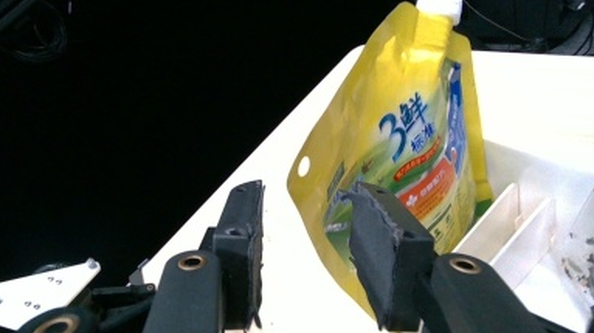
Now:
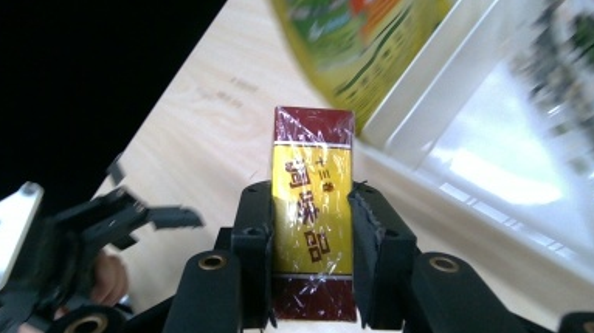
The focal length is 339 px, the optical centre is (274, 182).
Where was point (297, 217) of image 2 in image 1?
out of view
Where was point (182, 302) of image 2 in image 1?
on the gripper
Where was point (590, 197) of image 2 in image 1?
out of view
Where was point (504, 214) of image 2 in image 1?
out of view
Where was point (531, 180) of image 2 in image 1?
out of view
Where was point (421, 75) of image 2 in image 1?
hidden
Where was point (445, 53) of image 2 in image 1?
[488, 242]
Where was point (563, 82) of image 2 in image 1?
out of view
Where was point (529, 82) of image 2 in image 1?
[588, 294]
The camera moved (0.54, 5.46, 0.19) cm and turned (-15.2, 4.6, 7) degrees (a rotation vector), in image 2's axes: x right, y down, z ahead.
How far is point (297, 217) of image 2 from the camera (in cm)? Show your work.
Same point in image 1: out of view, so can't triangulate
Depth ~ 10.3 cm
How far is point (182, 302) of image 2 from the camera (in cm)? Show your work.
Same point in image 1: it moves with the camera, so can't triangulate
Depth ~ 5.9 cm
